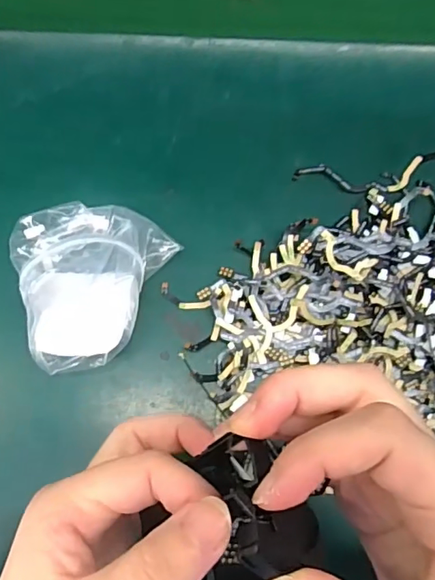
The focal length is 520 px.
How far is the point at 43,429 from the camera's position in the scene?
0.278m

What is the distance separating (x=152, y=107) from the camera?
1.080 ft

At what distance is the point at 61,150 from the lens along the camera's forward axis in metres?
0.321

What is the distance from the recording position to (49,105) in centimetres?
32.8

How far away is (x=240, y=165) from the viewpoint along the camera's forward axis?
321 millimetres

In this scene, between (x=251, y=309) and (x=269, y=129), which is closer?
(x=251, y=309)

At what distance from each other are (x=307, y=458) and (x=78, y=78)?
0.912 feet

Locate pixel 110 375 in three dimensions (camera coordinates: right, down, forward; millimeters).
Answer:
(-62, 50, 289)

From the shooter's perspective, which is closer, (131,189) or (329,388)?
(329,388)

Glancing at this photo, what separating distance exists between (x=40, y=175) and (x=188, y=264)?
0.106m

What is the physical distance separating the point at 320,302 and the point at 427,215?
0.082 m

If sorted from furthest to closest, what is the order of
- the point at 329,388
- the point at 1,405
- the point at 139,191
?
the point at 139,191 > the point at 1,405 > the point at 329,388

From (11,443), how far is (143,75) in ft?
0.760

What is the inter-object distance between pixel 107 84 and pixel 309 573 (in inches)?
11.51

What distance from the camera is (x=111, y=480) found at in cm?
16.9

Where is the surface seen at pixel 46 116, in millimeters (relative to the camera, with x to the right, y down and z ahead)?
(-105, -103, 326)

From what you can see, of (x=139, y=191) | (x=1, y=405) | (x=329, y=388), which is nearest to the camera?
(x=329, y=388)

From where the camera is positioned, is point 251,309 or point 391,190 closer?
point 251,309

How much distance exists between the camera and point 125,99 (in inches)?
12.97

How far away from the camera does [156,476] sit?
0.554 feet

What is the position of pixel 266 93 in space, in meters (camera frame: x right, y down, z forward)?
(0.027, -0.113, 0.334)

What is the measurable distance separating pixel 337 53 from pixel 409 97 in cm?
5.0

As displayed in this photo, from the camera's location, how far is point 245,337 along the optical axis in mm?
286
